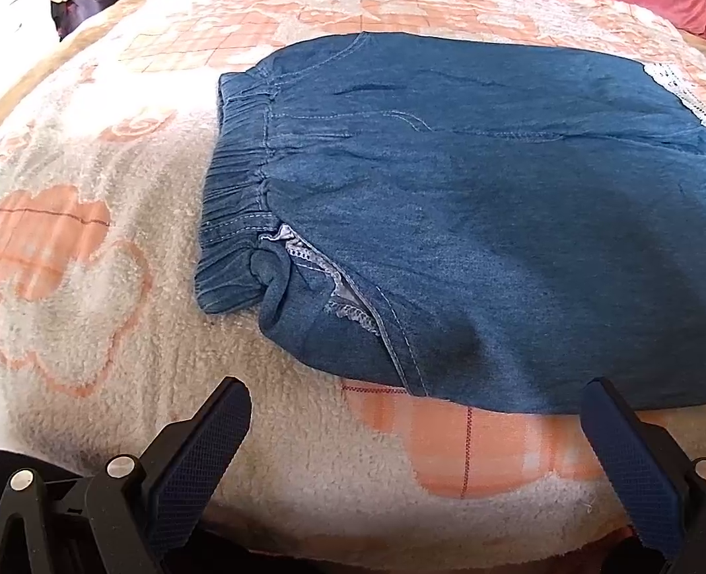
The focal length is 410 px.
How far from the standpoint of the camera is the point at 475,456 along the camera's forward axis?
0.154 meters

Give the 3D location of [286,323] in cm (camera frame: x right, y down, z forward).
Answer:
(-2.6, 1.4, 15.8)

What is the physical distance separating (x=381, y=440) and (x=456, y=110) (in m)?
0.210

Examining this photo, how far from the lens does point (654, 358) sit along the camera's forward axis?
5.94 inches

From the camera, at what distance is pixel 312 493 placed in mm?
152

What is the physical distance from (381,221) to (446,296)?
0.044 m

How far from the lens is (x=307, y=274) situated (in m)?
0.165

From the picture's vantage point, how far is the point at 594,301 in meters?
0.167

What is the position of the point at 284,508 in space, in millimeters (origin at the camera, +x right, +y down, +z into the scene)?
(-31, 92, 151)

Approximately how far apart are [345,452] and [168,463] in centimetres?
9.5

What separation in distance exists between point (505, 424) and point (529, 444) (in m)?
0.014

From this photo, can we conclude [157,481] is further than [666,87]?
No

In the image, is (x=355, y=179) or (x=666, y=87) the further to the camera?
(x=666, y=87)

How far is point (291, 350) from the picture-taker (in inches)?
6.21

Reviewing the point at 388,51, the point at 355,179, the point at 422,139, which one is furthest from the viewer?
the point at 388,51

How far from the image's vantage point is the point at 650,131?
0.779 feet

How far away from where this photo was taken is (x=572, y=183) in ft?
0.691

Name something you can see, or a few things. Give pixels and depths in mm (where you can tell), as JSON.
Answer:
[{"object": "fleece blanket", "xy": [51, 314]}, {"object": "pants", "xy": [479, 195], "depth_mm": 203}, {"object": "bed", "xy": [82, 261], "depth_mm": 202}, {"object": "elastic waistband", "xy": [236, 195], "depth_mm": 190}]
